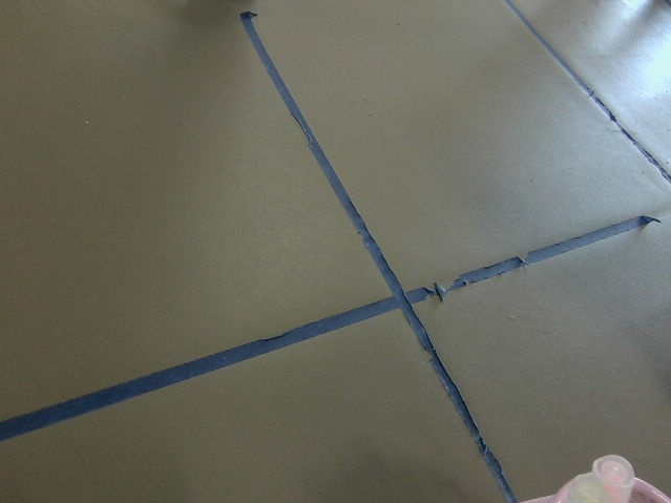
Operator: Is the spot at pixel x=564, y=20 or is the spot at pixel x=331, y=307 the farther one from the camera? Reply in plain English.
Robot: That would be the spot at pixel x=564, y=20.
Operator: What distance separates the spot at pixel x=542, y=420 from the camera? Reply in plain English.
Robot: Its depth is about 0.338 m.
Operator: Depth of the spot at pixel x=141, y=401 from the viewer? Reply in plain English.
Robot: The spot at pixel x=141, y=401 sits about 0.275 m away.
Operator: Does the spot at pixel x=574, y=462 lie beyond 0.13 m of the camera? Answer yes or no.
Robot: yes
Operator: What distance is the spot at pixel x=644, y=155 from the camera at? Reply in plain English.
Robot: Its depth is about 0.566 m.
